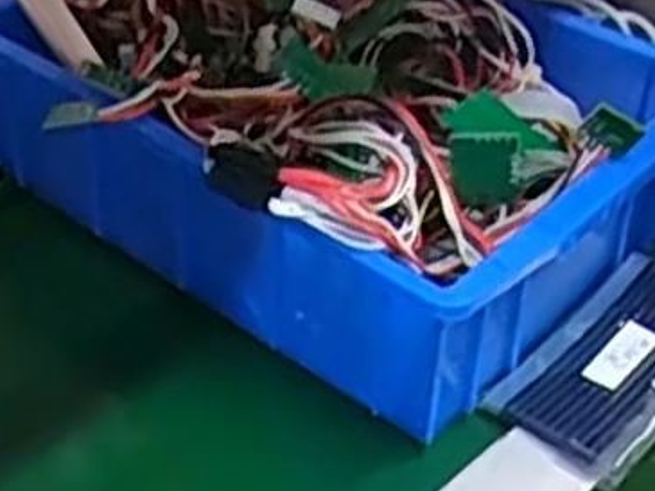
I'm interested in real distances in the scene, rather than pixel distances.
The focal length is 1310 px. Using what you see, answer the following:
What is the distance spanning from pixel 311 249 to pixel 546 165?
0.10 metres

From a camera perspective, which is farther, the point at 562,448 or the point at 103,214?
the point at 103,214

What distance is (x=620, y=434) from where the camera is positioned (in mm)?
497

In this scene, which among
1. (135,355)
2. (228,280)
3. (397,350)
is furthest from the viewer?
(135,355)

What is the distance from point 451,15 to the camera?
57.0 cm

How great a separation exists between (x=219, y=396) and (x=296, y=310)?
10.4 cm

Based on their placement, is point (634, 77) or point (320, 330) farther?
point (634, 77)

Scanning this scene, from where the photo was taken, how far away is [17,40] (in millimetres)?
565

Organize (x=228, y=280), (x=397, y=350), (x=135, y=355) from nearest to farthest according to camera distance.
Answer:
(x=397, y=350) < (x=228, y=280) < (x=135, y=355)

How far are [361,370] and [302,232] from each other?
0.06 meters

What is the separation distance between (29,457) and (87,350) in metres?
0.08

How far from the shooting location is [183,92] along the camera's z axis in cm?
53.3

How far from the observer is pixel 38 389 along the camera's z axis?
671 millimetres

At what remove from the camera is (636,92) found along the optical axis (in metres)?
0.60

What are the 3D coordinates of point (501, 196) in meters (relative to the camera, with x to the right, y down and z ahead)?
(0.067, -0.019, 0.512)

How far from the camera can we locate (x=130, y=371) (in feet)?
2.09

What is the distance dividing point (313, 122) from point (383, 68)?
0.06 m

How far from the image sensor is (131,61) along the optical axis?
0.58 meters

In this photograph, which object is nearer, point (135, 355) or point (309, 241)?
point (309, 241)

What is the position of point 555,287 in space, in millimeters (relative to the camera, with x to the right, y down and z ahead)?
(94, 18, 547)

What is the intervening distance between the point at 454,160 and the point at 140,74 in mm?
141

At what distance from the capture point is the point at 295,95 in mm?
539

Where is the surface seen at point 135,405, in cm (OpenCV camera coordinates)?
(-9.5, 7.9, 64.2)
